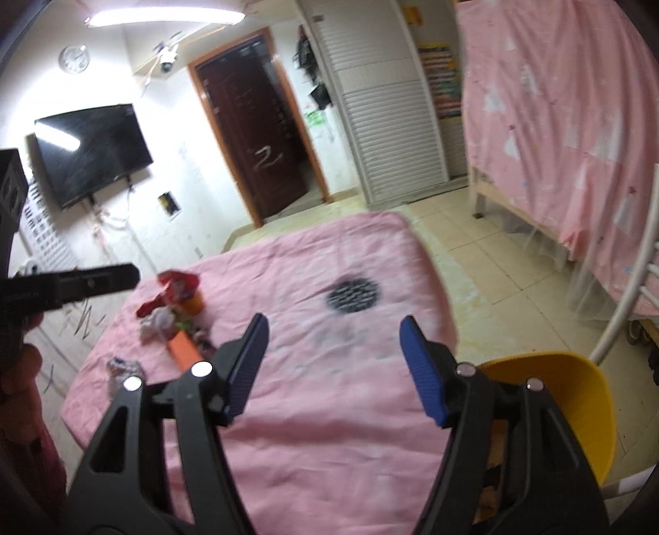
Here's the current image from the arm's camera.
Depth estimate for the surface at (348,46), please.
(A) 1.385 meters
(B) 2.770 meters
A
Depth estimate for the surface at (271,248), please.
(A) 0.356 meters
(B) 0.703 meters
A
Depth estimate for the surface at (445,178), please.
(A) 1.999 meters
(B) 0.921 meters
A
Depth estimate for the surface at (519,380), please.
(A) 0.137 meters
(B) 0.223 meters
B
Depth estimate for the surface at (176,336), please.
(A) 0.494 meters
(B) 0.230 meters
B
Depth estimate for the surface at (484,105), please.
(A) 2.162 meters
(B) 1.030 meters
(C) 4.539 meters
B
